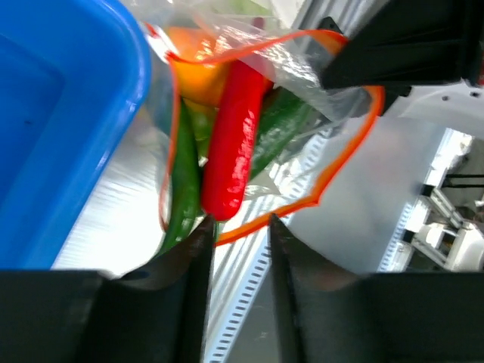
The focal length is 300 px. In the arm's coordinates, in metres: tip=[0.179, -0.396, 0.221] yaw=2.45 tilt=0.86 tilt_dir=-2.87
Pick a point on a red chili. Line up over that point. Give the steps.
Red chili: pixel (228, 166)
Where the gripper would land: (192, 191)
Offset right in the image ≈ 0.021 m
Offset up in the image ≈ 0.016 m
Image right, in the arm's axes = (cos(yaw), sin(yaw)) = (cos(2.45), sin(2.45)) = (-0.770, 0.638)
Image up, in the arm's axes = (-sin(yaw), cos(yaw)) = (-0.638, -0.770)
Move = offset right × image right + offset up × image up = 0.021 × (-0.770, 0.638) + 0.016 × (-0.638, -0.770) = (-0.026, 0.001) m
Target = tip + move = (0.179, -0.396) + (-0.026, 0.001) = (0.153, -0.395) m
Distance to move = √((-0.026)² + 0.001²) = 0.026 m
Lined up before the move (within 0.02 m)? 0.026 ≥ 0.02, so no
